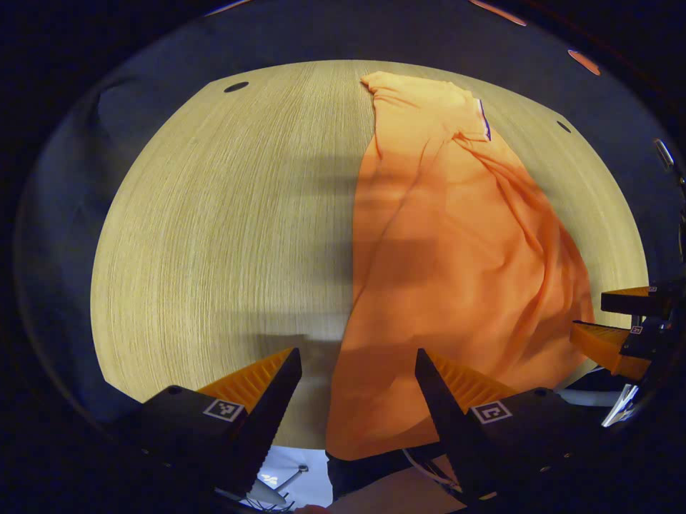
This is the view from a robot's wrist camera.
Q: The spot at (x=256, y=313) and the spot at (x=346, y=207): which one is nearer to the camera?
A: The spot at (x=256, y=313)
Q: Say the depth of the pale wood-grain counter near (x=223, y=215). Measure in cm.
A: 21.3 cm
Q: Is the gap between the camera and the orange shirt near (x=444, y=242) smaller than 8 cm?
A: No
